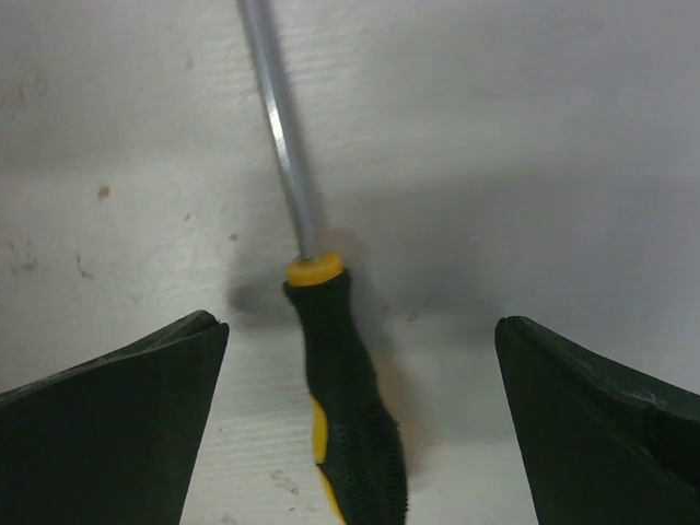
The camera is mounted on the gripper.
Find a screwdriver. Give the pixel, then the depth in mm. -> (350, 399), 144 millimeters
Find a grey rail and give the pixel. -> I'd need a view that shows the grey rail, and this one doesn't.
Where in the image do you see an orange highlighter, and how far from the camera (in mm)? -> This photo doesn't show any orange highlighter.
